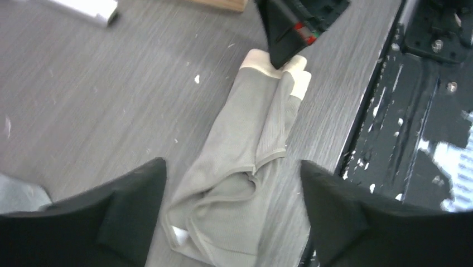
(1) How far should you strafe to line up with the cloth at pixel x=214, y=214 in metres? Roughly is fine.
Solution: 0.02 metres to the left
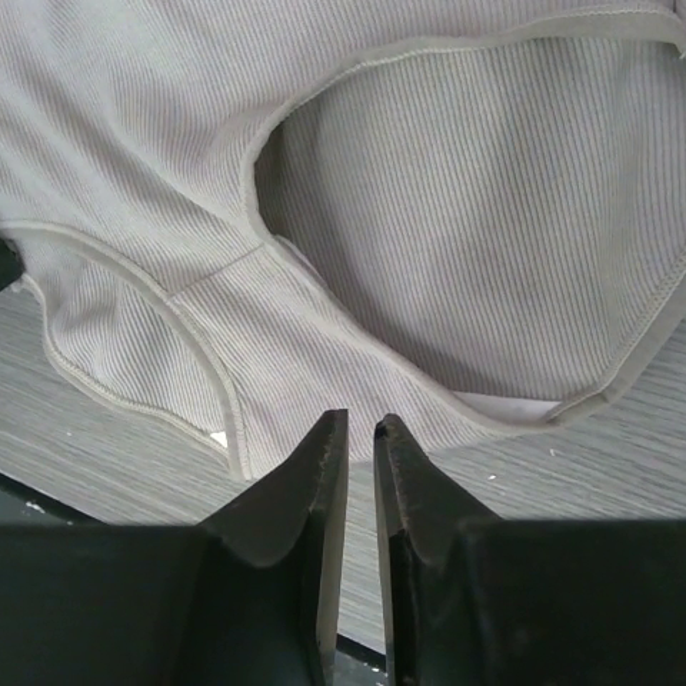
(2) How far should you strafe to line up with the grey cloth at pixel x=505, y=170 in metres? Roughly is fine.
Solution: 0.04 metres to the right
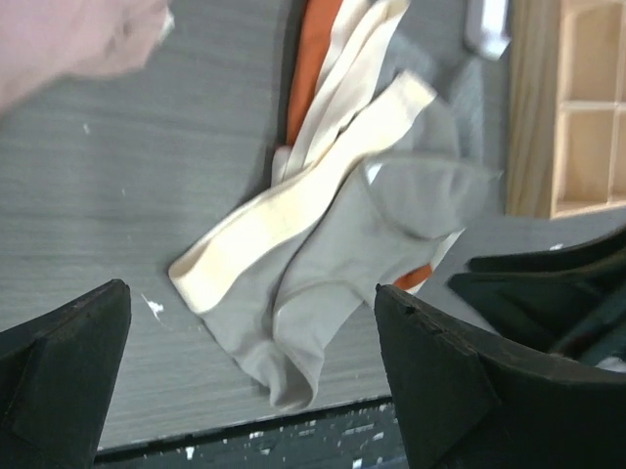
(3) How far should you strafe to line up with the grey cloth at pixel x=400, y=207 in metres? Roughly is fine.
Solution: 0.11 metres to the right
